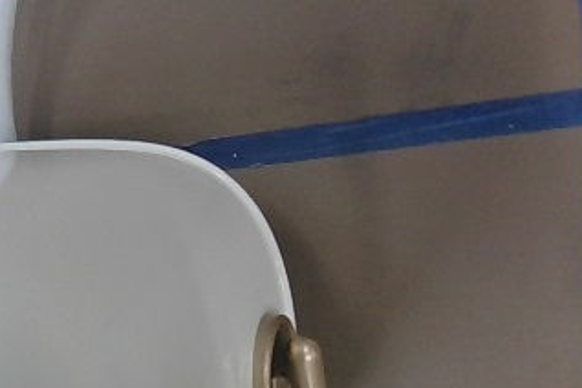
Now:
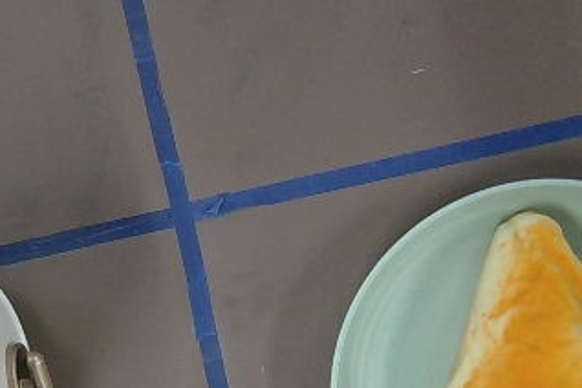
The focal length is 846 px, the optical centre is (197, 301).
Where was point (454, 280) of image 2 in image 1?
out of view
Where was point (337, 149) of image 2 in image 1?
out of view
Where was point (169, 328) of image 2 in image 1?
[540, 304]
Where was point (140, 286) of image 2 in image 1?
[499, 225]
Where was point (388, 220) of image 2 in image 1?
out of view
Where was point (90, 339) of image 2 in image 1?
[397, 302]
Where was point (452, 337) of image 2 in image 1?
out of view
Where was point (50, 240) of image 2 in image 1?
[352, 129]
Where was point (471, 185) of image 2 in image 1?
out of view
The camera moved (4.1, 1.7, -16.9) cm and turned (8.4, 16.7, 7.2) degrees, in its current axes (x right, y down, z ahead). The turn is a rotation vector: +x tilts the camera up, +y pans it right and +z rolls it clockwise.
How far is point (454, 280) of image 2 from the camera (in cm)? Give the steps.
Same point in image 1: out of view, so can't triangulate
Estimated depth ≈ 41.8 cm
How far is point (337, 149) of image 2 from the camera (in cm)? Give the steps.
Same point in image 1: out of view, so can't triangulate
Estimated depth ≈ 41.4 cm
